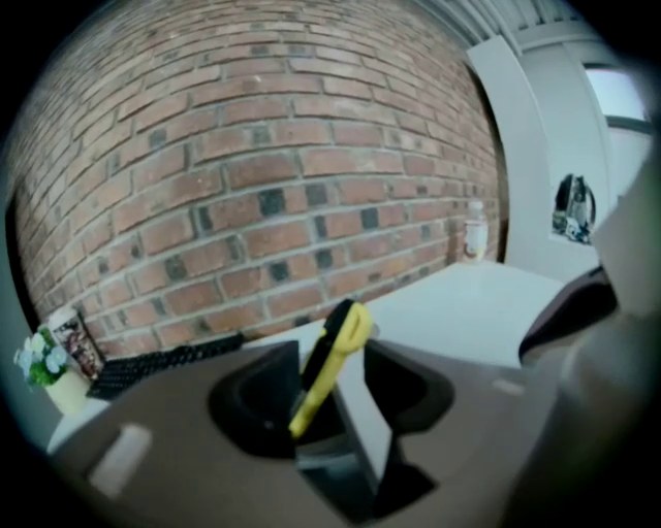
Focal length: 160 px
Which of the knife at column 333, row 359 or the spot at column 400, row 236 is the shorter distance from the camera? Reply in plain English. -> In the comparison between the knife at column 333, row 359 and the spot at column 400, row 236, the closer to the camera is the knife at column 333, row 359.
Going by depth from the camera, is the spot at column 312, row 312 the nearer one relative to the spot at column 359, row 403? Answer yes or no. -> No.
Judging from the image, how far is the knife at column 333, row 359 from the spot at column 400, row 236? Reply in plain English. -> In the real scene, the knife at column 333, row 359 and the spot at column 400, row 236 are separated by 316 mm, point to point.
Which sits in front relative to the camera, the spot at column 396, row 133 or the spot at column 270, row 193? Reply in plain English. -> Comparing the spot at column 396, row 133 and the spot at column 270, row 193, the smaller distance from the camera belongs to the spot at column 270, row 193.
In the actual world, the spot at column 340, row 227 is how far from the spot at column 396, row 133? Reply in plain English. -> Measured in 3D, the distance from the spot at column 340, row 227 to the spot at column 396, row 133 is 263 mm.
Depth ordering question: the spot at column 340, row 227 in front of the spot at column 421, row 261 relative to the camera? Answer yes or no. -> Yes.
